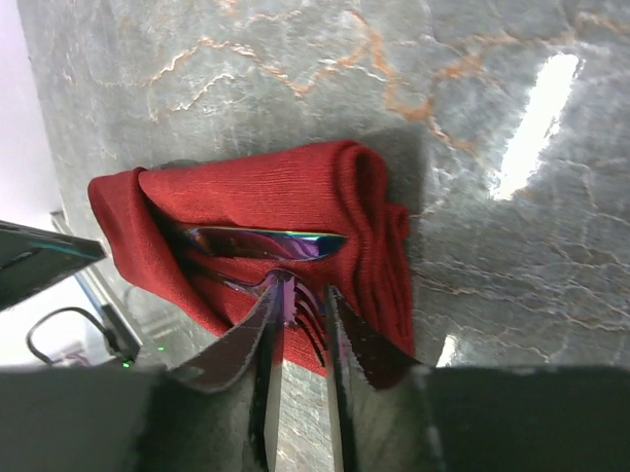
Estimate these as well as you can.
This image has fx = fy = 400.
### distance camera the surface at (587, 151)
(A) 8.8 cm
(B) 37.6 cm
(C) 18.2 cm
A

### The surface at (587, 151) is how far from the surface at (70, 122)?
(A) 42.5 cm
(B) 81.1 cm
A

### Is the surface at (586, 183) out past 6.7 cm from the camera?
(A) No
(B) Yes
B

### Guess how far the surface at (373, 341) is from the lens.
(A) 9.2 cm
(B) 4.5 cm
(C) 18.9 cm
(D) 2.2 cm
A

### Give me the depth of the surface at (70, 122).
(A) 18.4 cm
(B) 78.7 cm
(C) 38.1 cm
C

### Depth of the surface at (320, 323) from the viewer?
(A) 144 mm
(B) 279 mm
A

